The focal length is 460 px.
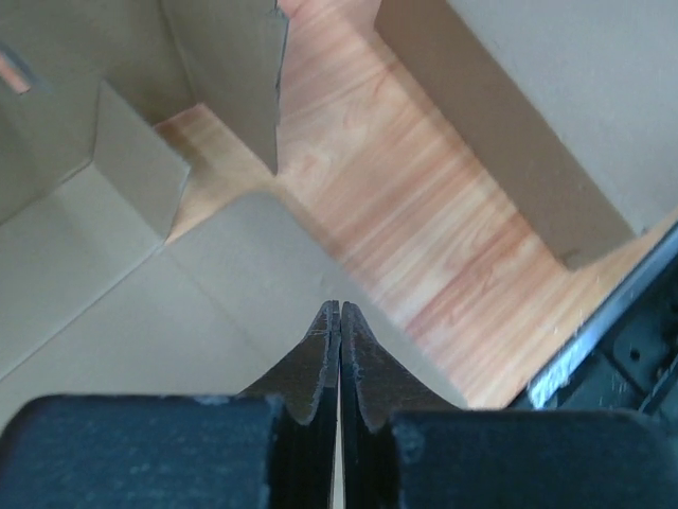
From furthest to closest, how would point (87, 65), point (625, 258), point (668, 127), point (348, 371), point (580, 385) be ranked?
point (625, 258) → point (580, 385) → point (668, 127) → point (87, 65) → point (348, 371)

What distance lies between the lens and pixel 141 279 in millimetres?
228

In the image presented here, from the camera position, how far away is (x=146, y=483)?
0.098 ft

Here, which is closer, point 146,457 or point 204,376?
point 146,457

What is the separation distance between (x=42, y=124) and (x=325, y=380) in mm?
185

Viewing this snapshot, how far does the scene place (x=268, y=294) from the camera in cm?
23.6

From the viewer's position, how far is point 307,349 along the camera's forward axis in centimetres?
10.4

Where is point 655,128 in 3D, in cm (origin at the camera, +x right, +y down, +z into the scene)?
(15.1, -6.0, 21.6)

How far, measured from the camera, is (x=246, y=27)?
0.160m

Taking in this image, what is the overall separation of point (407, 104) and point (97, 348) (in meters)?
0.212

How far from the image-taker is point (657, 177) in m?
0.211

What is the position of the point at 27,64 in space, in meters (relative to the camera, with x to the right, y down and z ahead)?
(-0.116, -0.071, 0.170)

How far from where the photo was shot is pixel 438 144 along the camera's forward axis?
269mm

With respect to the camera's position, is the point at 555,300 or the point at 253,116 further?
the point at 555,300

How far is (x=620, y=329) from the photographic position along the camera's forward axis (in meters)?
0.256

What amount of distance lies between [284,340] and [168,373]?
57 mm

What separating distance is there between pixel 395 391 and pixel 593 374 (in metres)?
0.221
